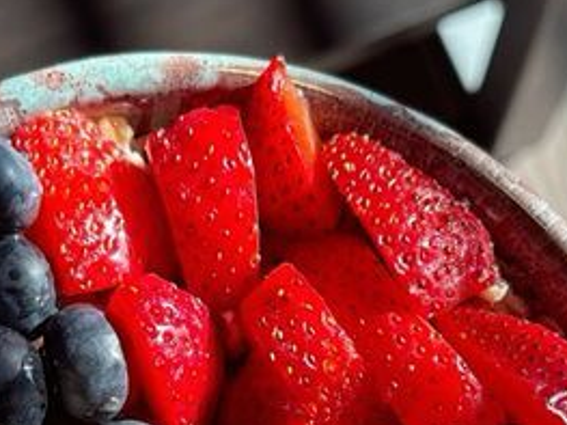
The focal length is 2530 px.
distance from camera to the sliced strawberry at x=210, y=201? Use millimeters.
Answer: 368mm
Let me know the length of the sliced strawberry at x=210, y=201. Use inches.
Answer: 1.2in
